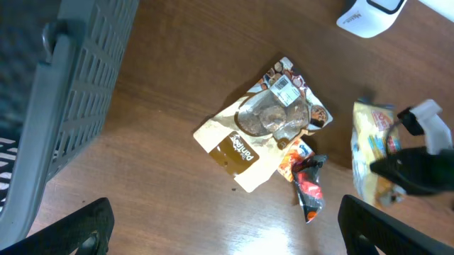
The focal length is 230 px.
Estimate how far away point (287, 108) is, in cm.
43.0
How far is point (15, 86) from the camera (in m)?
0.33
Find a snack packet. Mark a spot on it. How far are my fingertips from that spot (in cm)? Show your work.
Where the fingertips would meet: at (225, 209), depth ≈ 9.5 cm
Snack packet: at (245, 137), depth ≈ 41.9 cm
Ahead = object depth - fingertip depth = 41.9 - 9.5 = 32.4 cm
Right of the fingertips ≈ 3.1 cm
Down from the fingertips ≈ -1.6 cm
Total distance = sqrt(ahead^2 + right^2 + down^2) = sqrt(32.4^2 + 3.1^2 + (-1.6)^2) = 32.6 cm
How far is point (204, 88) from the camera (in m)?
0.42
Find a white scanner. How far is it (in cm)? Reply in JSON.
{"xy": [367, 18], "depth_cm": 42.3}
